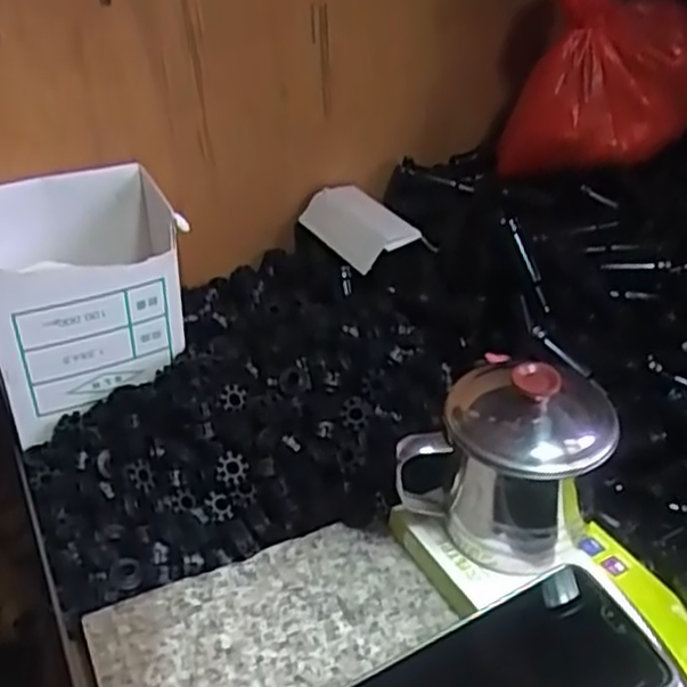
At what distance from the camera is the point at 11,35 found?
40.5 centimetres

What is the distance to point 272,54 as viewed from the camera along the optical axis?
52.1 centimetres

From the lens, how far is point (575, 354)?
0.50 m

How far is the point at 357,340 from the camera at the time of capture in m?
0.50

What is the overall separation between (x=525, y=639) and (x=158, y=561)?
198 millimetres

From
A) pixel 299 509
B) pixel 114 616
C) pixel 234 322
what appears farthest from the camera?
pixel 234 322

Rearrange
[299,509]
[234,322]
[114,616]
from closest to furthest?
1. [114,616]
2. [299,509]
3. [234,322]

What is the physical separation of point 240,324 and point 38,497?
0.17 metres

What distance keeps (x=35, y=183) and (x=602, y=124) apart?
379 mm

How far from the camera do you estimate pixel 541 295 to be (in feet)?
1.73

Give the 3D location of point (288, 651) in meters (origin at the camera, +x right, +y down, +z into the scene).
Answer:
(-0.027, 0.152, 0.399)

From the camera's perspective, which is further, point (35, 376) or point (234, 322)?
point (234, 322)

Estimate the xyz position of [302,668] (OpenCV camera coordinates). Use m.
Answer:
(-0.020, 0.158, 0.392)

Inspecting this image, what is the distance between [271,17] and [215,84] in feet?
0.18

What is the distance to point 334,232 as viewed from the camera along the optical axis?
58.5 cm

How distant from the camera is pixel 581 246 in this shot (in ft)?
1.80

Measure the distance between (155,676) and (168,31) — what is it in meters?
0.35

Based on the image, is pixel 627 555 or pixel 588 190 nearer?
pixel 627 555

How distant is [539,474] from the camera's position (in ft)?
1.22

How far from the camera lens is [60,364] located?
494 mm

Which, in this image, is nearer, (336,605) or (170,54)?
(336,605)

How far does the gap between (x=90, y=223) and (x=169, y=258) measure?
7.7 centimetres

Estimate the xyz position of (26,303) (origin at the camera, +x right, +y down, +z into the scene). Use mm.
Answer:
(-179, -22, 453)
